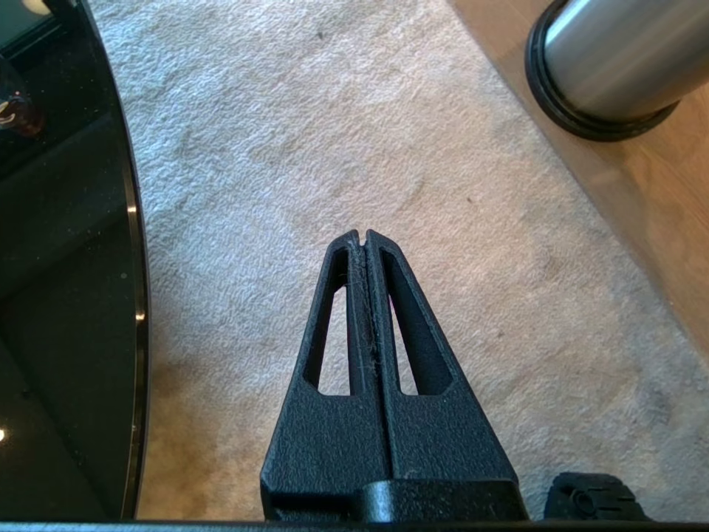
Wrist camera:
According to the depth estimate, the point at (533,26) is 72.3 centimeters from the camera.
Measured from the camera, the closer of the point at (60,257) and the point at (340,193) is the point at (60,257).
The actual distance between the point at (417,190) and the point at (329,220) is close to 13.1 centimeters.
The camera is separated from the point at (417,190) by 68.3 centimeters.
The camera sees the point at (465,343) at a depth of 66.4 centimeters.
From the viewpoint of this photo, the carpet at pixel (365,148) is 68.3 centimeters away.
